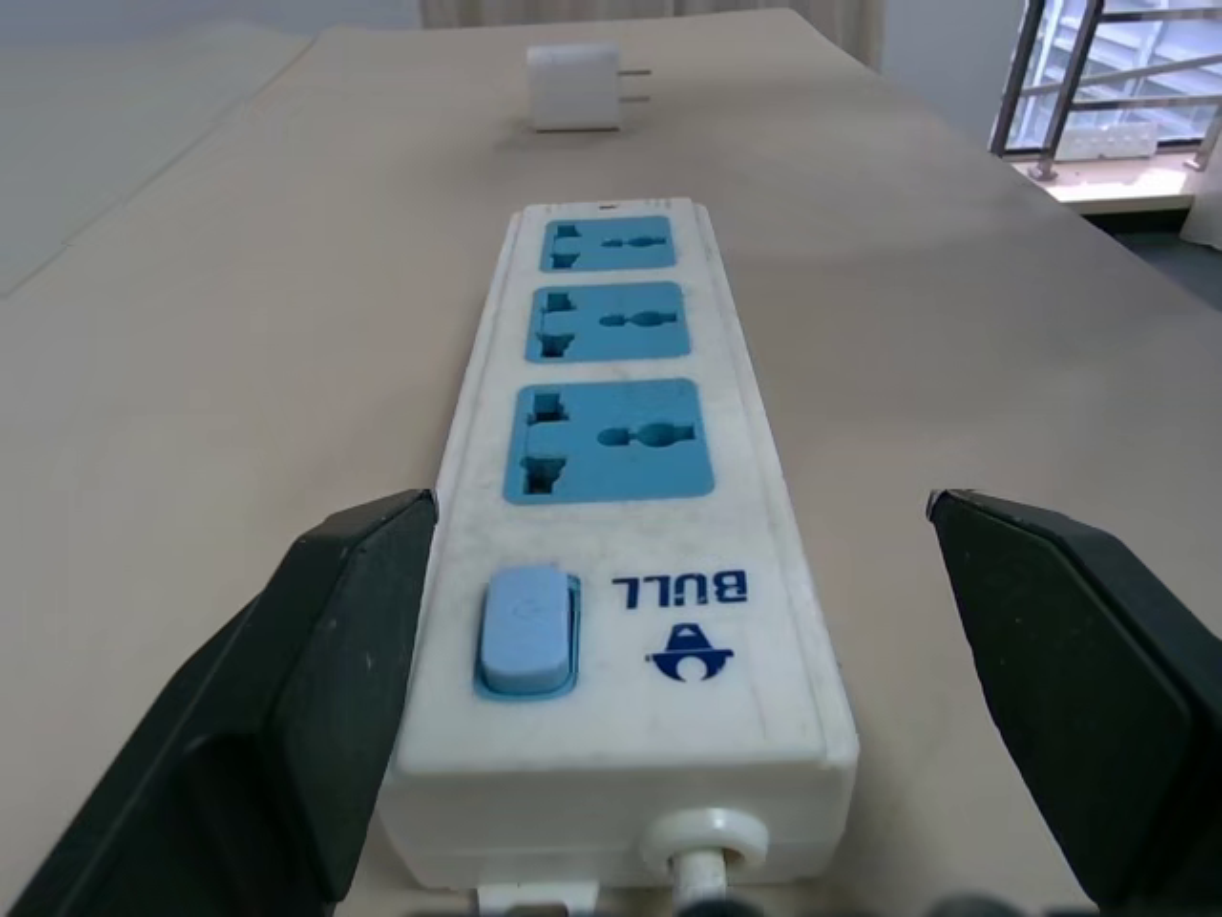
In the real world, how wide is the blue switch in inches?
0.5
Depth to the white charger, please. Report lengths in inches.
14.5
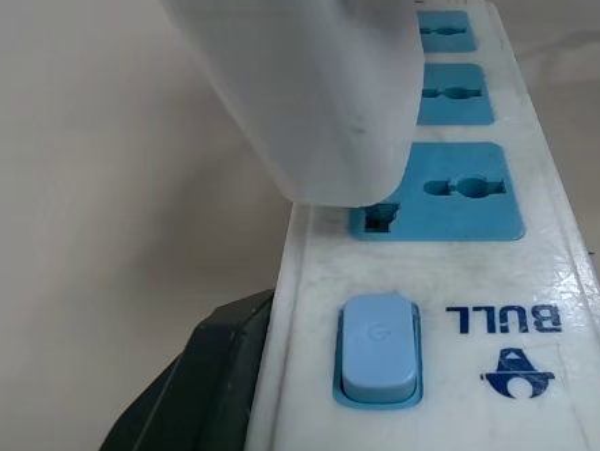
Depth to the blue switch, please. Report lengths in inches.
3.1
